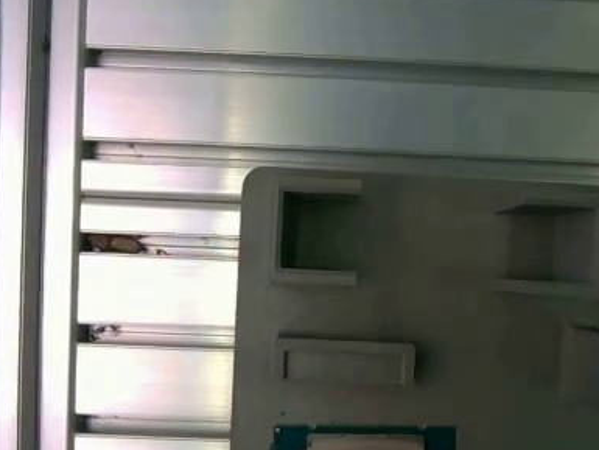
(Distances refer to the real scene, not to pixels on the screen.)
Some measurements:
<question>Could you work out the distance between the spot at (143, 318) and the spot at (268, 73)? Tell me briefly.</question>
<answer>Approximately 11.9 centimeters.</answer>
<question>Estimate the distance from the camera to the grey plastic tray at pixel (455, 298). Tell me briefly.</question>
<answer>Maybe 26.0 centimeters.</answer>
<question>Estimate the camera's range to the spot at (403, 14). Tell me briefly.</question>
<answer>Looks like 27.2 centimeters.</answer>
<question>At what distance from the camera does the spot at (143, 318) appear? Tell me briefly.</question>
<answer>26.8 centimeters, roughly.</answer>
<question>What's the distance from my viewpoint to the spot at (168, 162)? Tell me briefly.</question>
<answer>Looks like 27.3 centimeters.</answer>
<question>Distance from the spot at (501, 179) to the grey plastic tray at pixel (455, 298)? Tell me briefly.</question>
<answer>Estimated: 5.7 centimeters.</answer>
<question>How far does the spot at (501, 179) lie from the point of view of this shot? Tell me briefly.</question>
<answer>It's 27.0 centimeters away.</answer>
